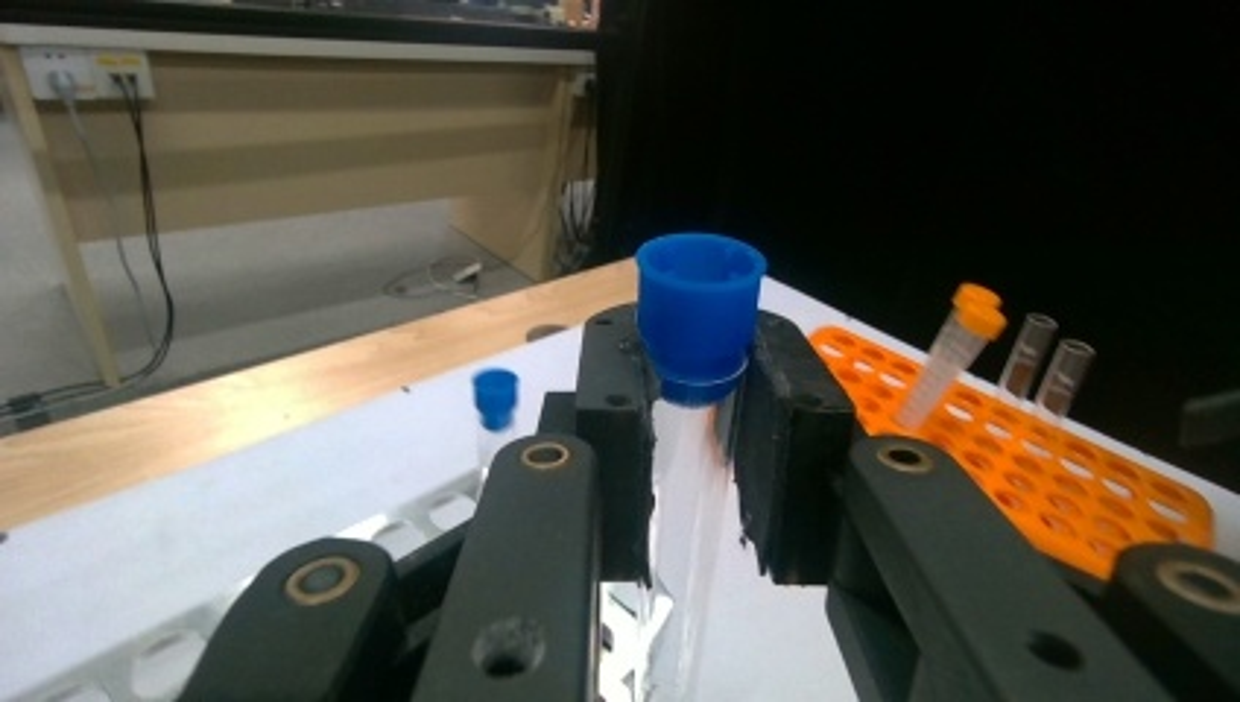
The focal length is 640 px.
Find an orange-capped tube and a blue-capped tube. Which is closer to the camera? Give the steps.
Orange-capped tube: pixel (954, 352), depth ≈ 34.8 cm
Blue-capped tube: pixel (697, 364), depth ≈ 9.3 cm
Compare the depths: 9.3 < 34.8
Closer: blue-capped tube
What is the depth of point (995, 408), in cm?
41.0
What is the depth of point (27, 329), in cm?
151.2
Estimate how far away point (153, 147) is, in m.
1.213
